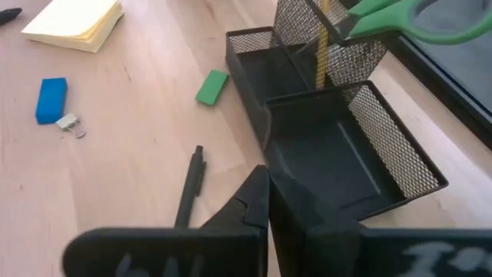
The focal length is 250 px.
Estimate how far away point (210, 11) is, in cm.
33.2
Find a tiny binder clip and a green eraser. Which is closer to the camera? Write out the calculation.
Tiny binder clip: at (71, 125), depth ~ 22.6 cm
Green eraser: at (211, 87), depth ~ 26.0 cm
Compare the depths: 22.6 < 26.0
Closer: tiny binder clip
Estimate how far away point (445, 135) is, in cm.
26.4
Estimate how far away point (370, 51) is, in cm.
18.8
